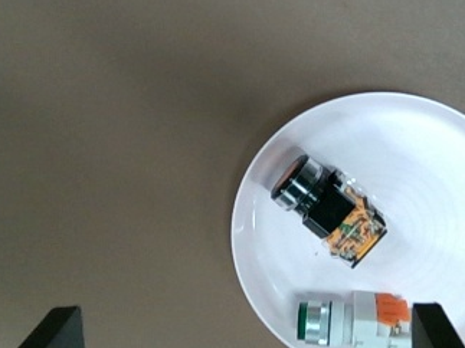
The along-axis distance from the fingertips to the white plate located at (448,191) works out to 0.179m.
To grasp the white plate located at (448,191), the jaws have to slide right.
